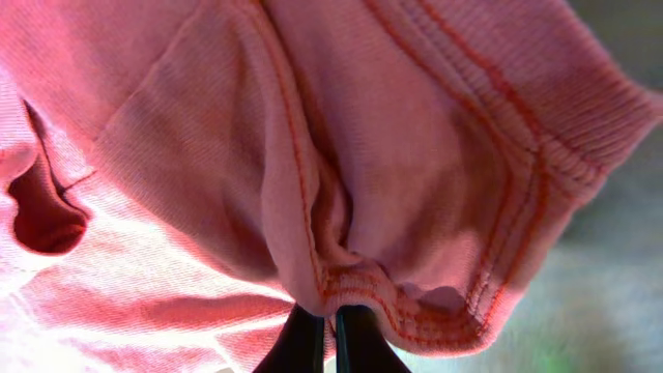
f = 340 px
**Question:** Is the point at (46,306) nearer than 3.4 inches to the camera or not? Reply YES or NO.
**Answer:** NO

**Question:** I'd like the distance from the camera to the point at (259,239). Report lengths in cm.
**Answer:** 10.1 centimeters

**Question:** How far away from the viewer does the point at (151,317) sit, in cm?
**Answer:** 12.1 centimeters

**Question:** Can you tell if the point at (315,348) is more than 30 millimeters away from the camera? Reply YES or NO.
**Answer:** YES

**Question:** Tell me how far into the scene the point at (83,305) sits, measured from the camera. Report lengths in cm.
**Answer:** 12.4 centimeters

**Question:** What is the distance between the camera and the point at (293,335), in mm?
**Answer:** 64 millimeters

